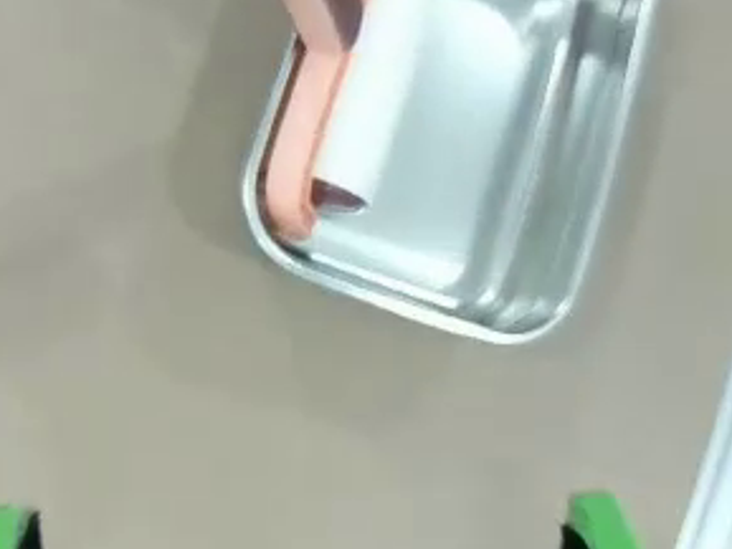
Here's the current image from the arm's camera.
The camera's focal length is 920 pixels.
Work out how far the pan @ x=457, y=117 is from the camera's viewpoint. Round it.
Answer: 0.38 m
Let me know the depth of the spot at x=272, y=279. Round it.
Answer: 0.36 m
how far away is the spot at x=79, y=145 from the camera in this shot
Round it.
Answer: 0.34 m
